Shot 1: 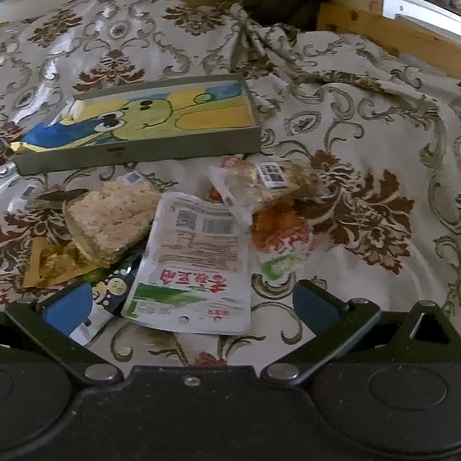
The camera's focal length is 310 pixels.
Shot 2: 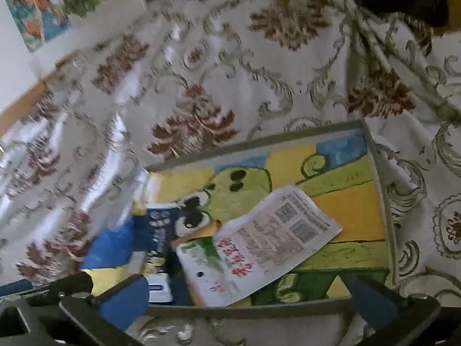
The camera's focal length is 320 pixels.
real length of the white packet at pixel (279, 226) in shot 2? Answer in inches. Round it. 6 inches
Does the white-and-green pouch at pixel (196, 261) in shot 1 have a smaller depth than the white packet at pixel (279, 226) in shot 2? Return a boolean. true
